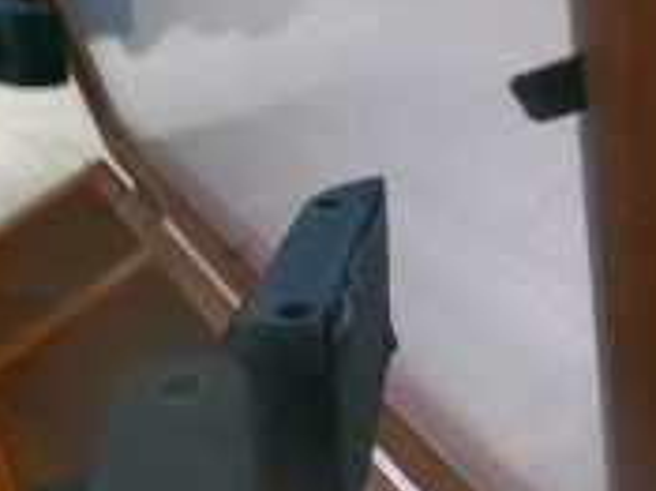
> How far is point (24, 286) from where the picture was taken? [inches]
11.1 in
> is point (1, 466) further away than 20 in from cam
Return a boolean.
False
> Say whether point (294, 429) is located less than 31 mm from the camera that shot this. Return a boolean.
False
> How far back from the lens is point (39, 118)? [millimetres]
468 mm
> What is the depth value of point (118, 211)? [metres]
0.278 m
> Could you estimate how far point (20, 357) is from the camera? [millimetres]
243 mm
